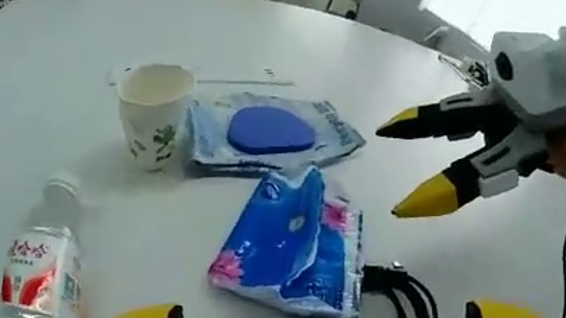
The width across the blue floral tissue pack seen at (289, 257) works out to 4 in.
